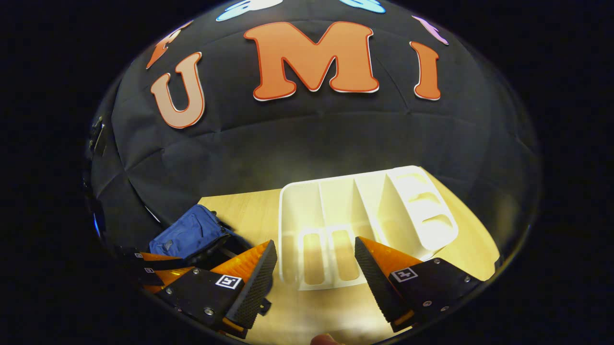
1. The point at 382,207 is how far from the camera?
Around 0.37 metres.
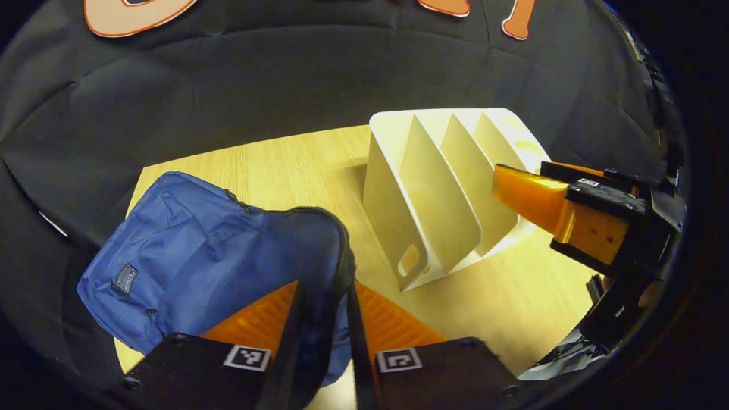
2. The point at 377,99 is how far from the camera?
Around 0.55 metres.
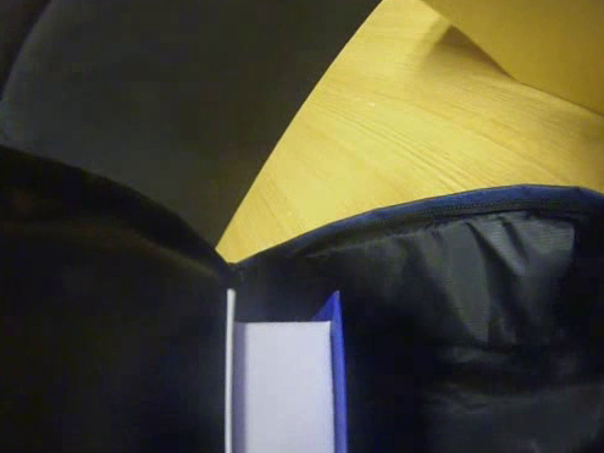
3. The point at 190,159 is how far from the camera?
Around 0.48 metres.
